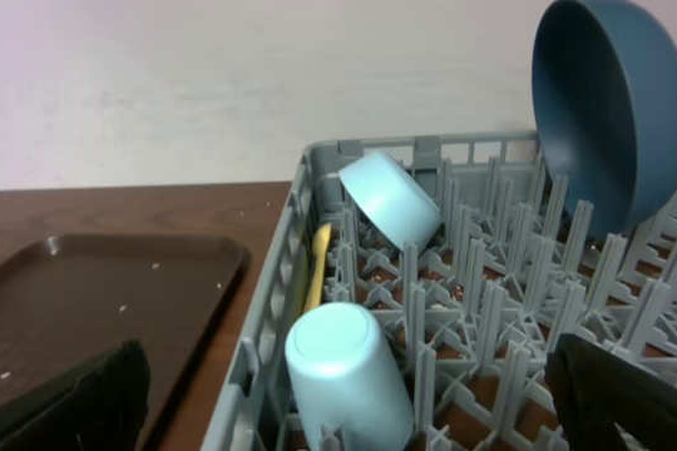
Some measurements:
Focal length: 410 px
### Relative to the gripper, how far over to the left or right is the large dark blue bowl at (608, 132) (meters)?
Best guess: 0.246 m right.

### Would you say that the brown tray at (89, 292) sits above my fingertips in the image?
Yes.

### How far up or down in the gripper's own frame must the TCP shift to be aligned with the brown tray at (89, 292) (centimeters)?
Move 18.3 cm down.

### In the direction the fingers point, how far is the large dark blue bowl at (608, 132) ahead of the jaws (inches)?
12.0 in forward.

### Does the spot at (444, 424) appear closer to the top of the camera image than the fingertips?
No.

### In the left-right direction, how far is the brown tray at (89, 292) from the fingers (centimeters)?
It's 27.9 cm left.

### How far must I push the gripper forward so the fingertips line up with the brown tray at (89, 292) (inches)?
Around 11.8 in forward.

